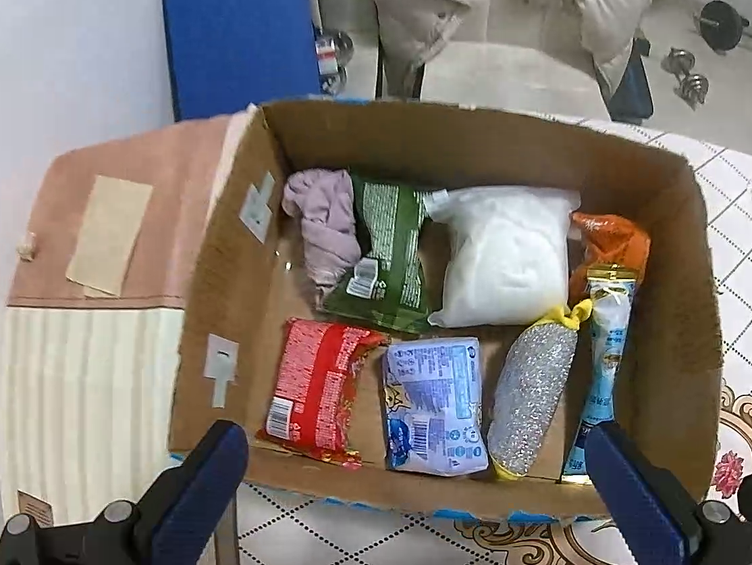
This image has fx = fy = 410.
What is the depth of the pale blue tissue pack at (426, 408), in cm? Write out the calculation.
True span ≈ 7.8 cm
Opposite edges: (384, 411), (481, 405)
Apparent span = sqrt((481 - 384)^2 + (411 - 405)^2) = 97 px
Distance from the camera = focal length * true span / apparent span = 410 * 7.8 / 97 = 33.0 cm
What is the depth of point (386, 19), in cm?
80.3
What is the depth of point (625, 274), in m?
0.304
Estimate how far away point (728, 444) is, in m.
0.335
